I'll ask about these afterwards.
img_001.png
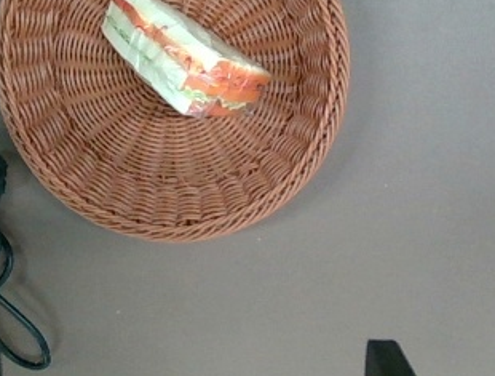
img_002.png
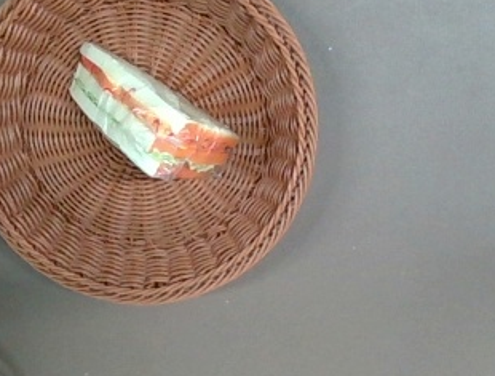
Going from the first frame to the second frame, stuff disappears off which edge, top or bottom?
Bottom
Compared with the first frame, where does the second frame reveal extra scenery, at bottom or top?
Top
